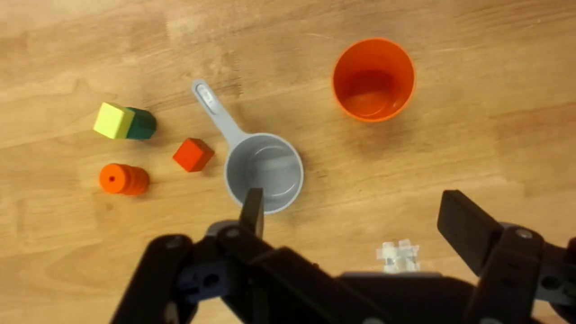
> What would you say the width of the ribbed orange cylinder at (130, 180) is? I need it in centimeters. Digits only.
3.7
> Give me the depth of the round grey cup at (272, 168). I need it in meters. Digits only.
0.405
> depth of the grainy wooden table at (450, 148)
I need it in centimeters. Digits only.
37.5
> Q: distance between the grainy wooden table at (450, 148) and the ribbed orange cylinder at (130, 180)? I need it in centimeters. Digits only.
37.9
